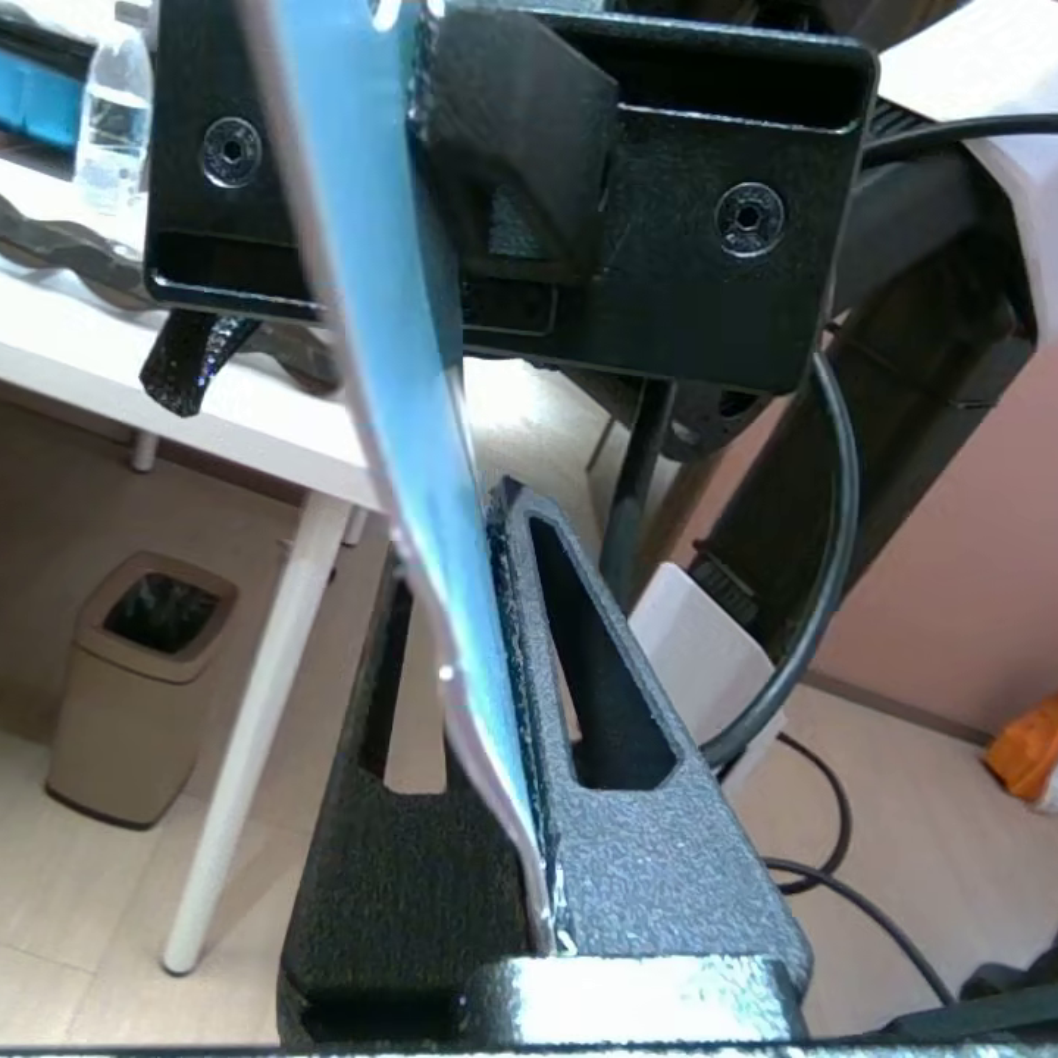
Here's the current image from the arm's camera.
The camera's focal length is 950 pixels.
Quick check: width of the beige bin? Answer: roughly 0.6ft
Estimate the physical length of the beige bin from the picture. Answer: roughly 1.2ft
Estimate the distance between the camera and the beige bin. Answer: roughly 3.9ft
